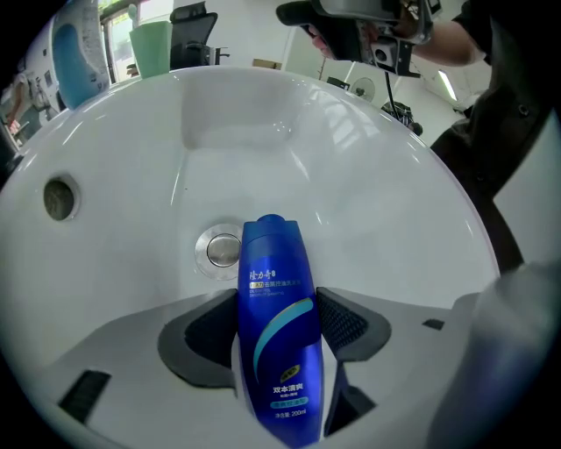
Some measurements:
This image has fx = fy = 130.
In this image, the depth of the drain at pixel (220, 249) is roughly 12.0 centimetres.
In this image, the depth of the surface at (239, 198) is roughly 15.4 centimetres.
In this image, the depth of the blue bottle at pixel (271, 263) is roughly 9.5 centimetres.
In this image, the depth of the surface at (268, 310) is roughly 8.1 centimetres.
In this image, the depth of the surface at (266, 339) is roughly 7.4 centimetres.
